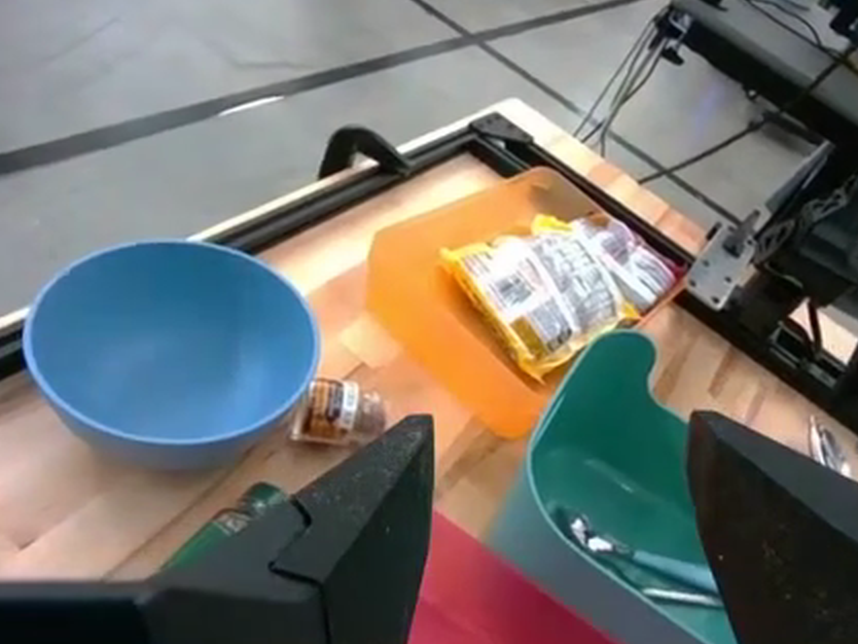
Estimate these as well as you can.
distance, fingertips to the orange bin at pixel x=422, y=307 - 15.4in
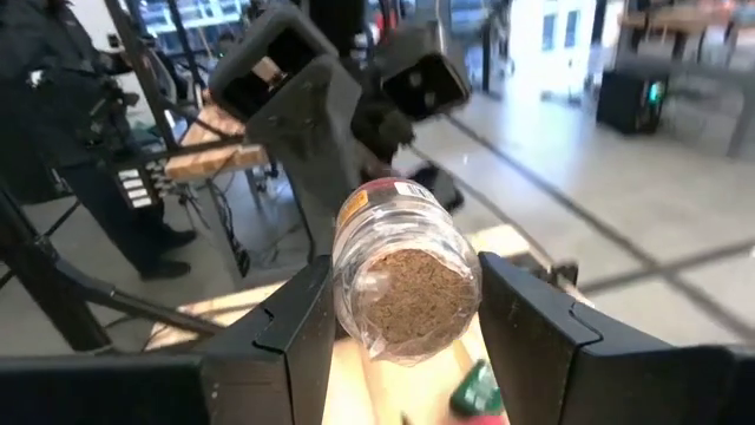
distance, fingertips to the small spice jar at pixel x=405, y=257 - 0.6in
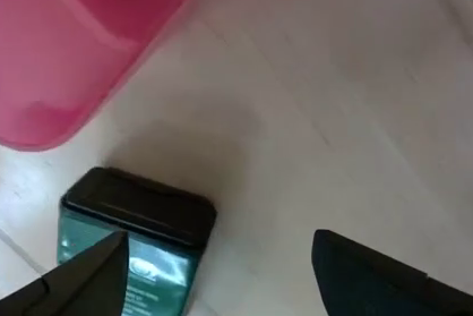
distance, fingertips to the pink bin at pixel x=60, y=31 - 3.5in
